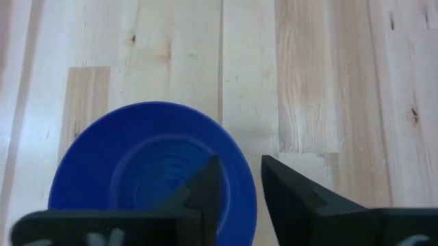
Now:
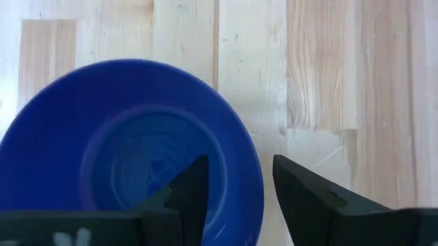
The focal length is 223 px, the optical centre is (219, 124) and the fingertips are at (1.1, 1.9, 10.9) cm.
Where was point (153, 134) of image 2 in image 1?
[169, 158]
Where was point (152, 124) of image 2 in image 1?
[169, 149]
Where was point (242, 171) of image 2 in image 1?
[241, 187]
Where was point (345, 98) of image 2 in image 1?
[327, 127]
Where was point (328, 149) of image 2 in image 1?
[314, 169]
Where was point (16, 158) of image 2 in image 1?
[68, 175]
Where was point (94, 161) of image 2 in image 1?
[121, 180]
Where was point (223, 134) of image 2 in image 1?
[226, 157]
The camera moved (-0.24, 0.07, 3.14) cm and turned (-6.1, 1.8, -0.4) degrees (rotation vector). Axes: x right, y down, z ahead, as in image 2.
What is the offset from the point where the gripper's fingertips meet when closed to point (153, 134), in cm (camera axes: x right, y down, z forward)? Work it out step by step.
Match in image 1: (169, 158)
Lens distortion: small
Without the rotation = (169, 158) rotated by (6.1, -1.8, 0.4) degrees = (162, 134)
Disparity in x = 162 − 153 = 9 px, too small to triangulate
Estimated depth ≈ 13.5 cm
Right of the camera = (x − centre x) × depth ÷ focal length = (153 − 219) × 13.5 ÷ 223 = -4.0 cm
Down from the camera = (y − centre y) × depth ÷ focal length = (134 − 124) × 13.5 ÷ 223 = 0.6 cm
From the fingertips = (right, down, depth) − fingertips = (-4.0, 0.6, 13.5) − (1.1, 1.9, 10.9) = (-5.1, -1.3, 2.6) cm
Between the fingers? no
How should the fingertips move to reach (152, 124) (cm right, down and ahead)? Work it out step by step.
Match in image 1: (169, 149)
Lens distortion: small
Without the rotation = (169, 149) rotated by (6.1, -1.8, 0.4) degrees = (162, 125)
Disparity in x = 162 − 152 = 10 px
Pixels from centre = 162 − 219 = -57 px
Depth = (focal length × move right − pixels from centre × move ahead) ÷ disparity = (223 × (-0.24) − (-57) × 3.14) ÷ 10 = (-53.52 − (-178.98)) ÷ 10 = 125.46 ÷ 10 = 12.5 cm
Right of the camera = (x − centre x) × depth ÷ focal length = (152 − 219) × 12.5 ÷ 223 = -3.8 cm
Down from the camera = (y − centre y) × depth ÷ focal length = (124 − 124) × 12.5 ÷ 223 = 0.0 cm
From the fingertips = (right, down, depth) − fingertips = (-3.8, 0.0, 12.5) − (1.1, 1.9, 10.9) = (-4.9, -1.9, 1.6) cm
Between the fingers? no
